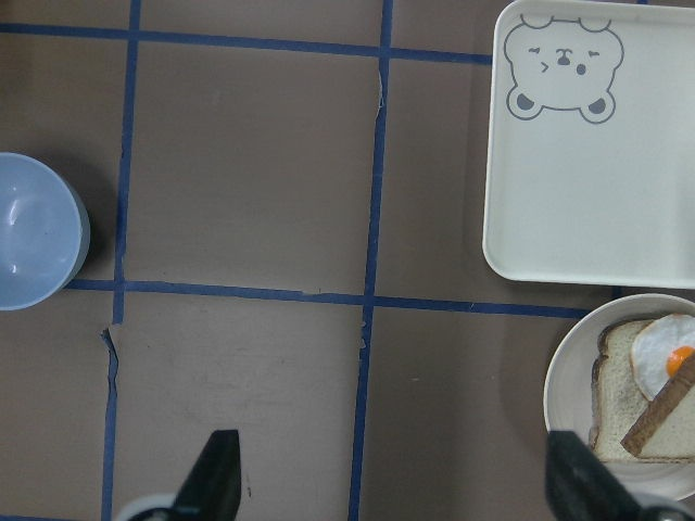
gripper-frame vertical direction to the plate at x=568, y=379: down
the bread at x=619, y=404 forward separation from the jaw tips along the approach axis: 30.2 cm
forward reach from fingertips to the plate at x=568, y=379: 31.6 cm
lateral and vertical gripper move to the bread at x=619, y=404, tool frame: right: 24.1 cm, down: 10.9 cm
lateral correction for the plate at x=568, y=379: right
